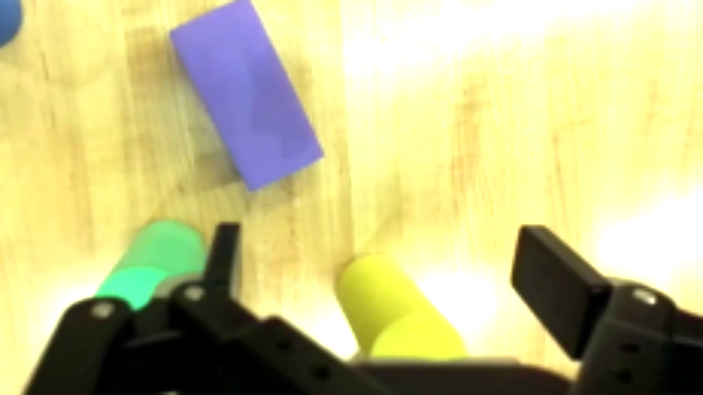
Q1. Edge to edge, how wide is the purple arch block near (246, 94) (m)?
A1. 0.04

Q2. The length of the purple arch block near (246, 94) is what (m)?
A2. 0.08

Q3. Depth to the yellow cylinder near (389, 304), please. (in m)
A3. 0.21

